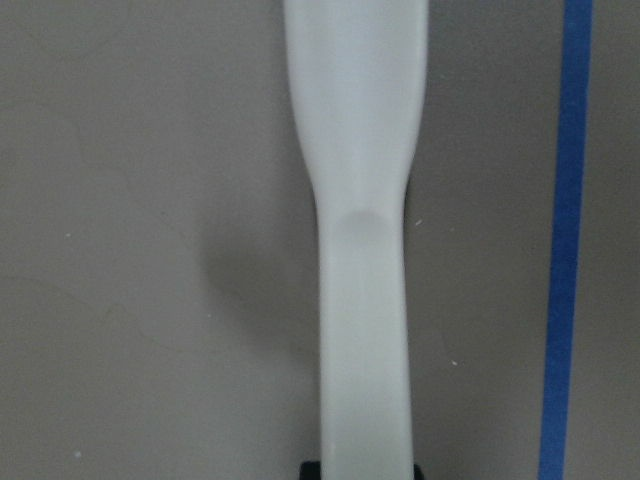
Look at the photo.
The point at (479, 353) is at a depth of 0.19 meters.
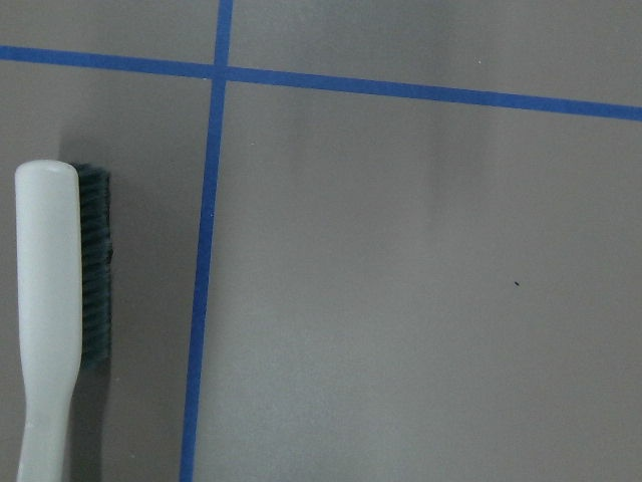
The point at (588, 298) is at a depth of 0.35 meters.
